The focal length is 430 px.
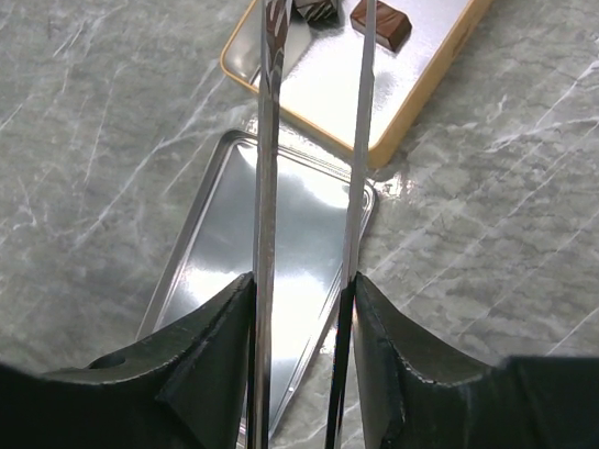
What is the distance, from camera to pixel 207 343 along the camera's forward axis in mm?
89

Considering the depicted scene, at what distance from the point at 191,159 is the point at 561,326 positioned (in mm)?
269

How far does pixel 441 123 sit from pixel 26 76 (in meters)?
0.344

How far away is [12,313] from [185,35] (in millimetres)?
266

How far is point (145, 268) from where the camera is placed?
0.329 m

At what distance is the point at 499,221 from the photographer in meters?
0.259

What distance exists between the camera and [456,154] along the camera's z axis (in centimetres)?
27.0

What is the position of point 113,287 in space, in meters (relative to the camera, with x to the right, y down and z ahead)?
(-0.142, 0.048, 0.336)

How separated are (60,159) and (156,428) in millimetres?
354

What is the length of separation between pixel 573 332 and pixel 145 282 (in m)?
0.289

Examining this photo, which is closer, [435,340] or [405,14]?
[435,340]

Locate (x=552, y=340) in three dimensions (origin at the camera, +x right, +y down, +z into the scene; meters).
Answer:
(0.149, 0.069, 0.246)

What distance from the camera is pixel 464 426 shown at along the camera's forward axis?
1.68 inches

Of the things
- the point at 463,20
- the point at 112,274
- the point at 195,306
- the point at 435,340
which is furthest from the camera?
the point at 112,274

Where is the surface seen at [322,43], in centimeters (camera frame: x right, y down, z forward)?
(1.6, -12.6, 30.1)

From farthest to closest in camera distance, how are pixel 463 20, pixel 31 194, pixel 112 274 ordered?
pixel 31 194
pixel 112 274
pixel 463 20

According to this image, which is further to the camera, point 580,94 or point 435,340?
point 580,94

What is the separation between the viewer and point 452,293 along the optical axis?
10.40 inches

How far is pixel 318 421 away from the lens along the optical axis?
28.3 cm

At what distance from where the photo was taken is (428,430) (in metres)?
0.054

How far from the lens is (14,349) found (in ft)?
1.177

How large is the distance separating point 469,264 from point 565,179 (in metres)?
0.075

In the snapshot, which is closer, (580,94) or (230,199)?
(580,94)
